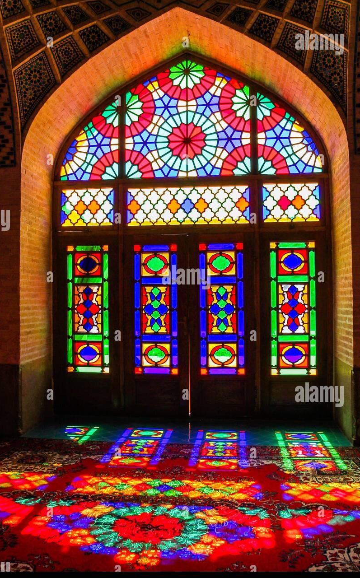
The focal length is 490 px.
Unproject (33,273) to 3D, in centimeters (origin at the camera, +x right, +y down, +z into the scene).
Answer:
(-162, -17, 541)

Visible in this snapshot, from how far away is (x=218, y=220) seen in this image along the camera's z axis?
5.64 meters

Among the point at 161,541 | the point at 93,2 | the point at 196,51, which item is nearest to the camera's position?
the point at 161,541

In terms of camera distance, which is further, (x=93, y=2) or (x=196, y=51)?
(x=196, y=51)

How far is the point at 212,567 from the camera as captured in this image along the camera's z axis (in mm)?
2542

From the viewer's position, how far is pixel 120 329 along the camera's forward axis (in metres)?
5.69

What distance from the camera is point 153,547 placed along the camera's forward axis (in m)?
2.75

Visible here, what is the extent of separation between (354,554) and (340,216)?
3.38 metres

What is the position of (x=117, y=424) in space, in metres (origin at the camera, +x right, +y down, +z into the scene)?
(-0.70, 1.51, 5.40)

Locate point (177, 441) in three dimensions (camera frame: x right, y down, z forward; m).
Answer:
(-0.02, 1.51, 4.78)

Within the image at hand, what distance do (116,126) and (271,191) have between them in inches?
79.0

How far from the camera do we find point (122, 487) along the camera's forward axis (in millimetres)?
3657

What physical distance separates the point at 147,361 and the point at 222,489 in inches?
90.3

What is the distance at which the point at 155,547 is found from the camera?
2737 mm

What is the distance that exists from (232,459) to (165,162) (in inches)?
135

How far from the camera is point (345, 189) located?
4.85 m

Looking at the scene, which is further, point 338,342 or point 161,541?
point 338,342

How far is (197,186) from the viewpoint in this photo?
5686mm

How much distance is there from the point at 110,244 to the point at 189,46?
245 cm

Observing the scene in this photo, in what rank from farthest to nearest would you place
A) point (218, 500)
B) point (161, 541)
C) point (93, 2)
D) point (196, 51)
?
point (196, 51) → point (93, 2) → point (218, 500) → point (161, 541)

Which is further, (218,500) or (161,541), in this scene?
(218,500)

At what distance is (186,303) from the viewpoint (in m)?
5.61

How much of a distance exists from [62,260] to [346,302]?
327 cm
